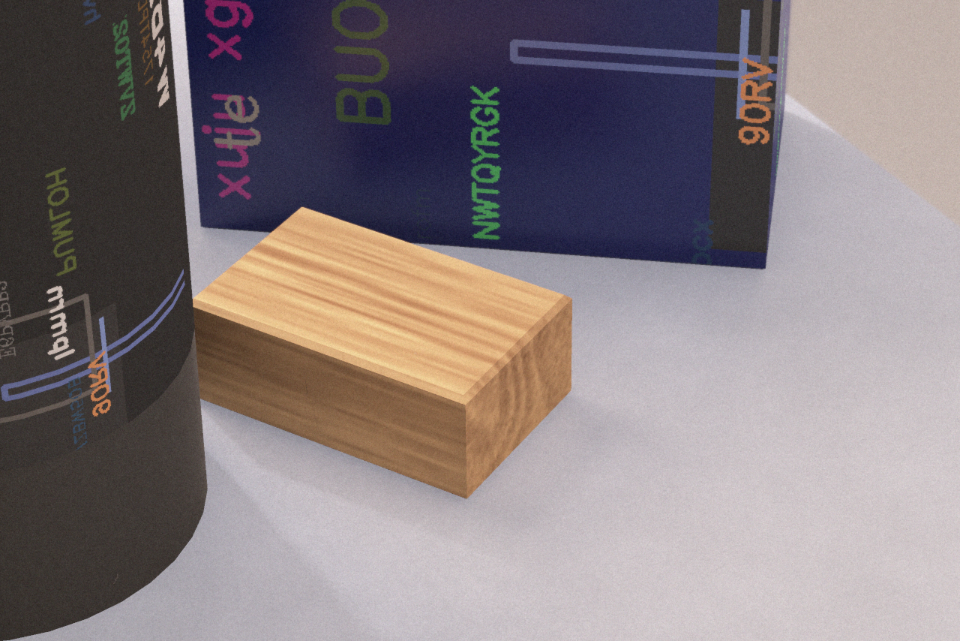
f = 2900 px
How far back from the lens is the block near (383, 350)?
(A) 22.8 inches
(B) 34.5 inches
(A) 22.8 inches
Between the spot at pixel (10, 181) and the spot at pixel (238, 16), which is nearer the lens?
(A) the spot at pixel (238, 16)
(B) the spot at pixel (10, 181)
(B) the spot at pixel (10, 181)
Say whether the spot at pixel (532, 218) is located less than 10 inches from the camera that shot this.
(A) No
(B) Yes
(A) No
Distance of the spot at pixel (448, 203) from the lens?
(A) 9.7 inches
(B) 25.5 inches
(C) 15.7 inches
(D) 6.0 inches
(B) 25.5 inches
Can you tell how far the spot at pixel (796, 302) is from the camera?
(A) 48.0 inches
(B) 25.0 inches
(B) 25.0 inches
